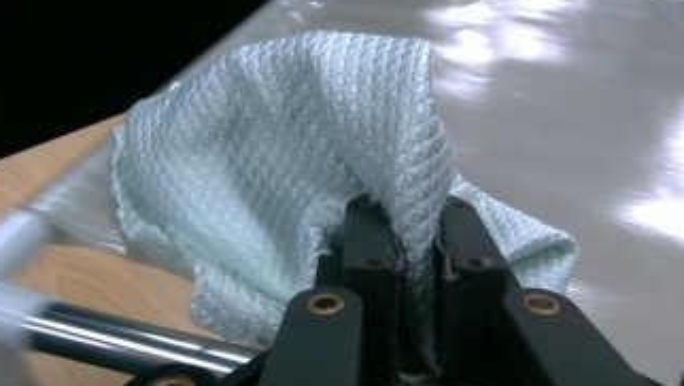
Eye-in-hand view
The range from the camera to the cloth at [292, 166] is 10.1 centimeters.
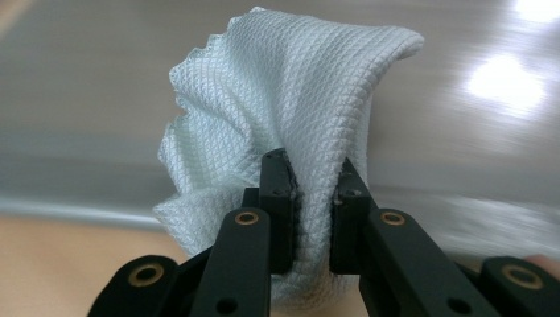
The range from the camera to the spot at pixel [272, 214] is 7.7 centimeters.
